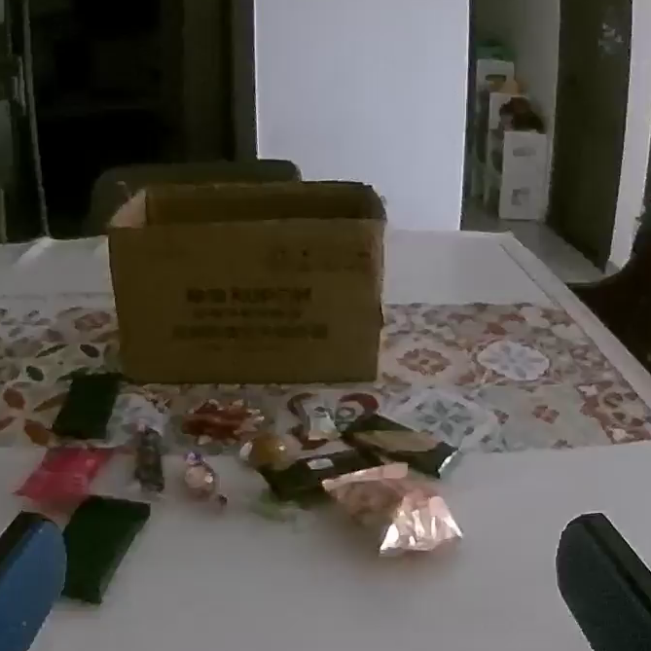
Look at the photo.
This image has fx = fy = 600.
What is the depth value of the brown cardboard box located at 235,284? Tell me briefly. The brown cardboard box located at 235,284 lies at roughly 485 mm from the camera.
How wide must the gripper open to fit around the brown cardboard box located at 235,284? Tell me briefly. The brown cardboard box located at 235,284 is roughly 223 mm across.
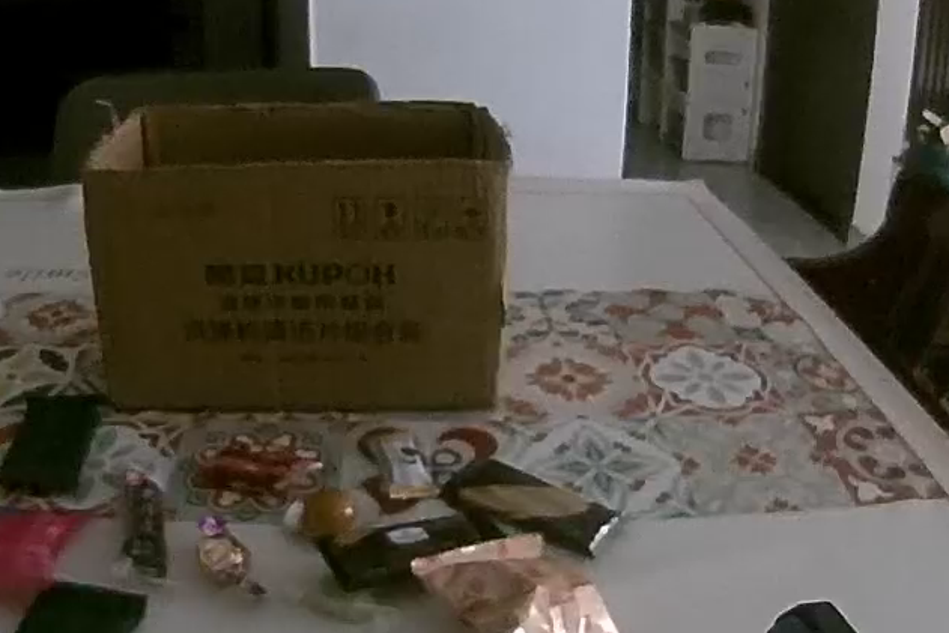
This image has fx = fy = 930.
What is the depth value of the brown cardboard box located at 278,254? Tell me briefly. The brown cardboard box located at 278,254 lies at roughly 487 mm from the camera.
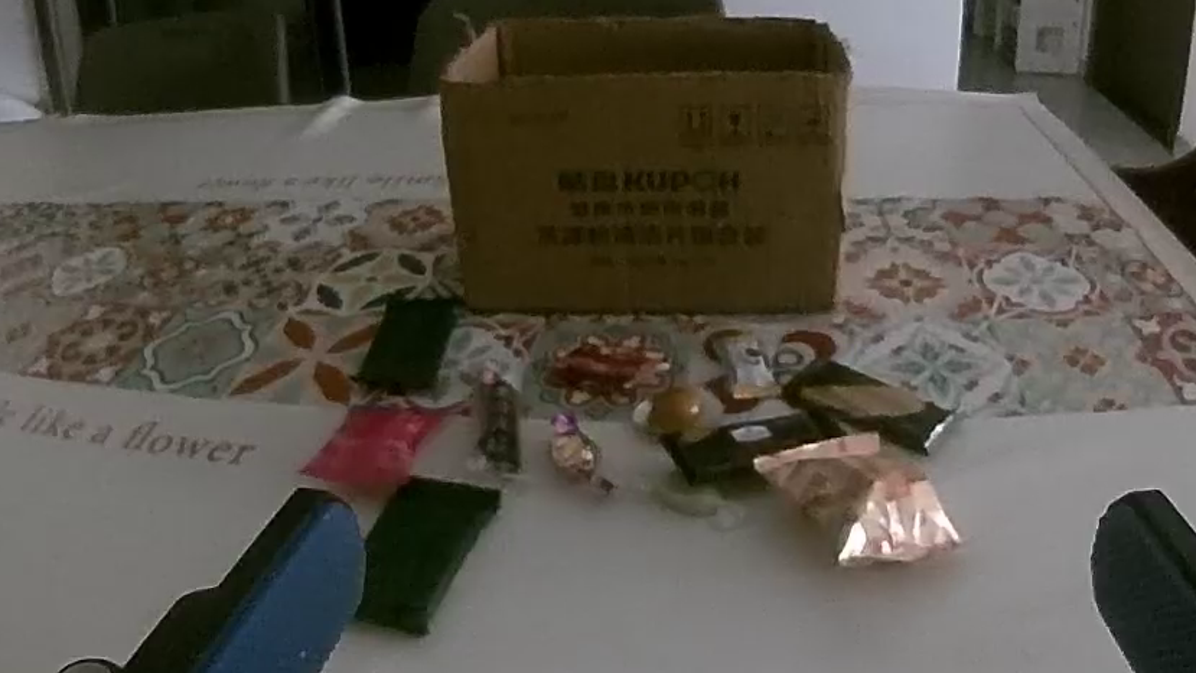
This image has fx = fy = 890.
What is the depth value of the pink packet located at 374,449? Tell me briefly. The pink packet located at 374,449 lies at roughly 383 mm from the camera.
